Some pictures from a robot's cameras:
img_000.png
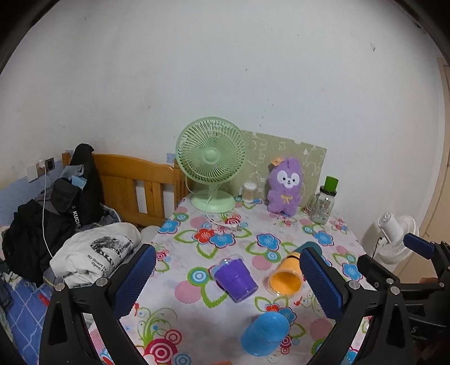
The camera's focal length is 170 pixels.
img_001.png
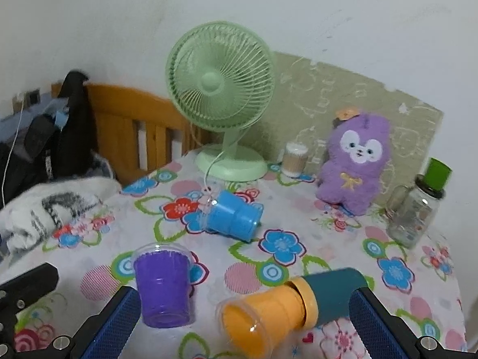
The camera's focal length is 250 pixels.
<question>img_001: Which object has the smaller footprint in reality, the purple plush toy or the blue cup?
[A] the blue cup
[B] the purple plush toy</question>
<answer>A</answer>
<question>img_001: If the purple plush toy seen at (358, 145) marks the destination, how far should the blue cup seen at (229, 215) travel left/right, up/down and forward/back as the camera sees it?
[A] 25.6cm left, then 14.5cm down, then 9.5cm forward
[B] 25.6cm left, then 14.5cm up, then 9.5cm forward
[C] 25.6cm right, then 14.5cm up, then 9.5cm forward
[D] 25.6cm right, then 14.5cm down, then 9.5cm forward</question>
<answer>C</answer>
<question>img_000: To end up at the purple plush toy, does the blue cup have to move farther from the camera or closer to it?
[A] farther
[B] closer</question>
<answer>A</answer>
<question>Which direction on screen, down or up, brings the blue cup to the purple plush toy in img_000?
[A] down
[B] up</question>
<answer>B</answer>
